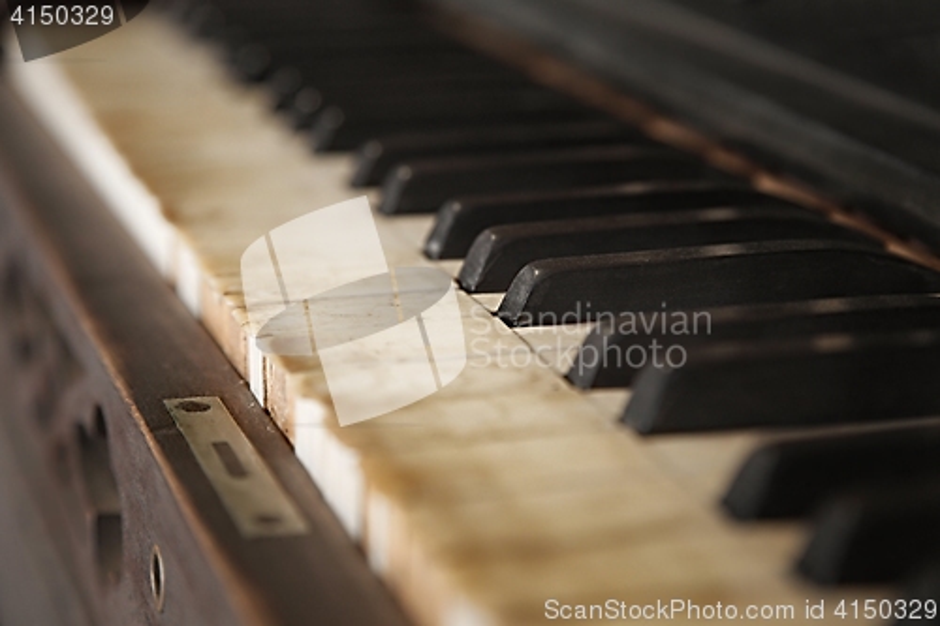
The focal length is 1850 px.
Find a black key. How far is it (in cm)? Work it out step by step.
Location: (632, 237)
Endpoints: (467, 256), (873, 241)
Span in pixels = √((873 − 467)² + (256 − 241)²) = 406 px
True span ≈ 8.0 cm
Depth = focal length × true span ÷ span in pixels = 1850 × 8.0 ÷ 406 = 36.5 cm
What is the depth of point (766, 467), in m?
0.269
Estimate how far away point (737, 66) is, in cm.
44.7
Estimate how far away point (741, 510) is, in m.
0.272
